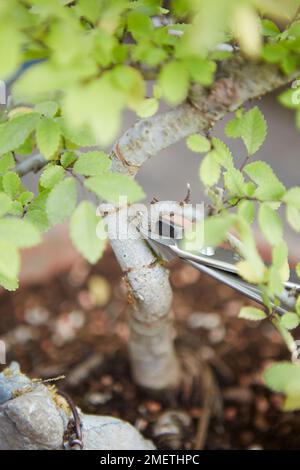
<question>How far from the camera would you say the spot at x=230, y=355 is? I need it in m. Tell me briefly.</question>
<answer>That's 0.481m.</answer>
<question>I'm trying to figure out if the stone at x=112, y=434 or the twig at x=206, y=411 is closer to the camera. Which? Tell me briefly.</question>
<answer>The stone is nearer.</answer>
<question>How much distance lies between the green leaf at x=87, y=232 and the twig at x=206, y=411, point to point? I need it in m. Tell me briefly.</question>
<answer>About 0.189m apart.</answer>
<question>Which one is closer to the lens, the green leaf at x=87, y=232 or the spot at x=204, y=337, in this image? Tell me briefly.</question>
<answer>I'd say the green leaf at x=87, y=232.</answer>
<question>Which is closest to the camera between the spot at x=208, y=175 and the spot at x=214, y=224? Tell me briefly.</question>
<answer>The closer one is the spot at x=214, y=224.</answer>
